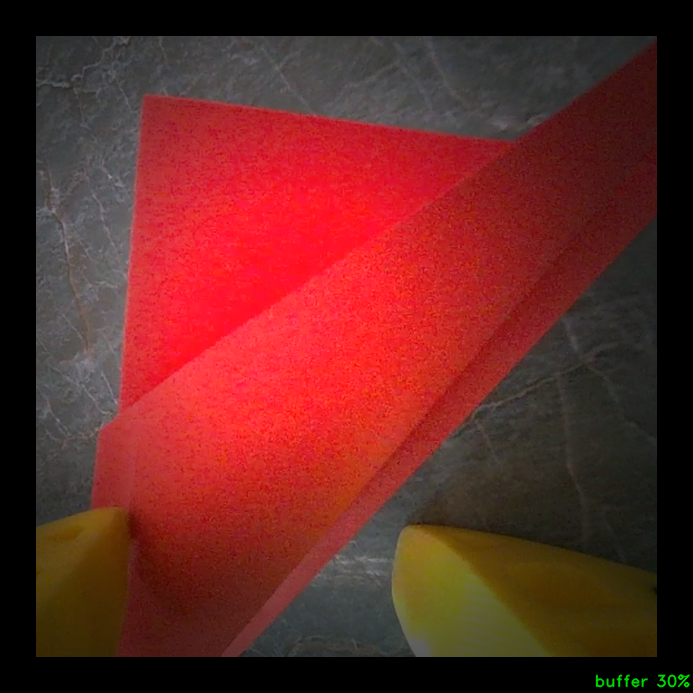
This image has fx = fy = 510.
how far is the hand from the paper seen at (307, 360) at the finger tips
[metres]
About 0.038 m straight-line.

